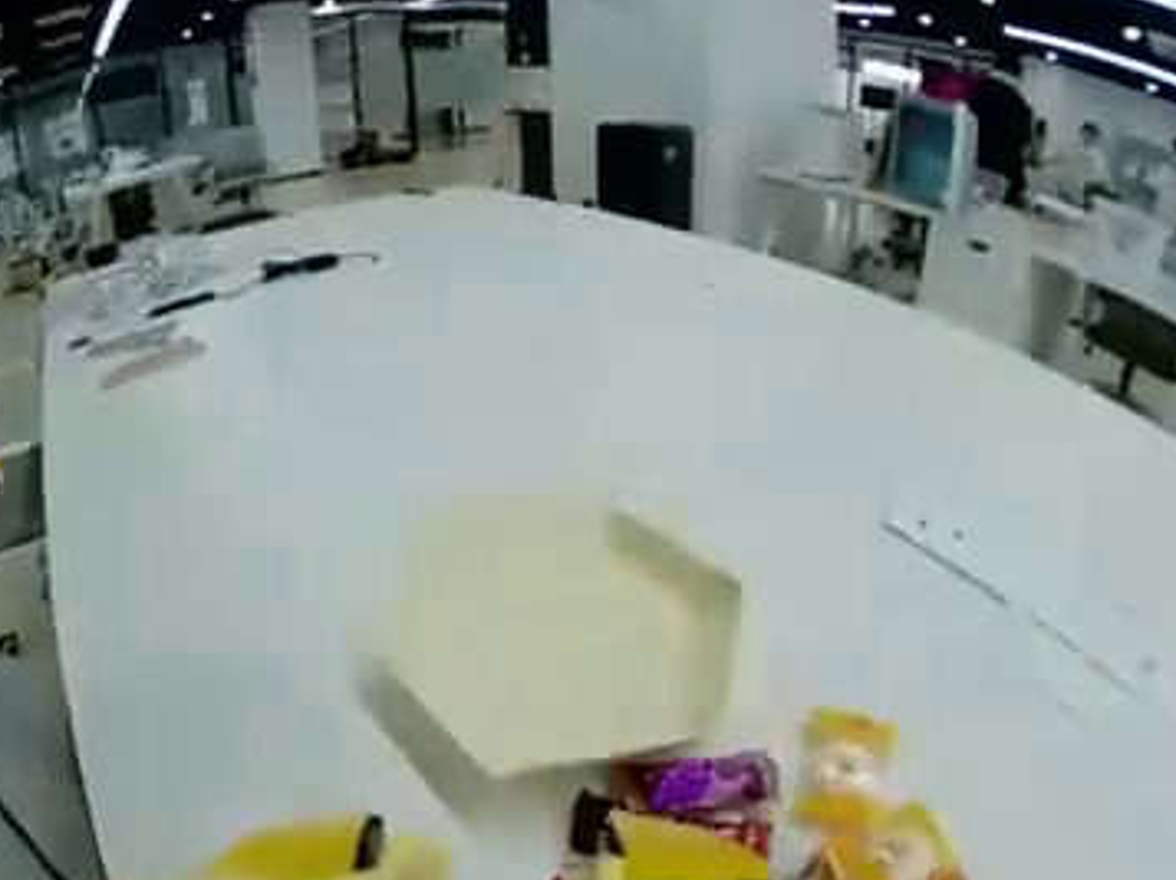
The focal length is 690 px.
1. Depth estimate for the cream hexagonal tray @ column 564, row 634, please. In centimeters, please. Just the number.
40.4
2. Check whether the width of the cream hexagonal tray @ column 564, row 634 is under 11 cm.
nope
